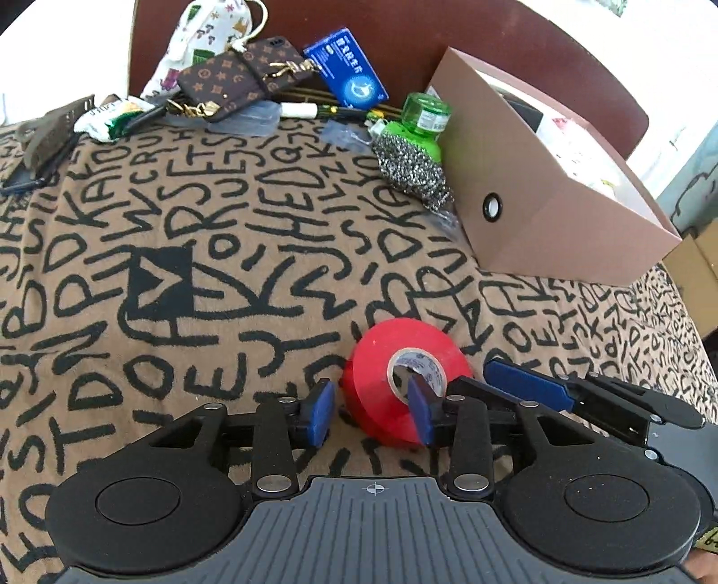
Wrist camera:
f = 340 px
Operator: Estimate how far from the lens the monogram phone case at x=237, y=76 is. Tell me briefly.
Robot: Approximately 24.5 centimeters.
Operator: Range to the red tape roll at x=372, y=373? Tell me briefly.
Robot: I'd say 16.0 centimeters.
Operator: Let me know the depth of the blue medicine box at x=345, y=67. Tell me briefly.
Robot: Approximately 31.5 centimeters.
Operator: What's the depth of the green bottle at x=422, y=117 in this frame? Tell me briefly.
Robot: Its depth is about 27.2 centimeters.
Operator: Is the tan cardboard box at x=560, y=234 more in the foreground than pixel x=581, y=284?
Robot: Yes
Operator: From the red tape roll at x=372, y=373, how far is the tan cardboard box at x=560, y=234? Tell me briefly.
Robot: Looks like 19.9 centimeters.
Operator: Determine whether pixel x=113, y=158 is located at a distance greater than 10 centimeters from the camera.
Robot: Yes
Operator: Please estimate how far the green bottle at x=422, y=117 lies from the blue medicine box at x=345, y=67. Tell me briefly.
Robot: roughly 13.3 centimeters
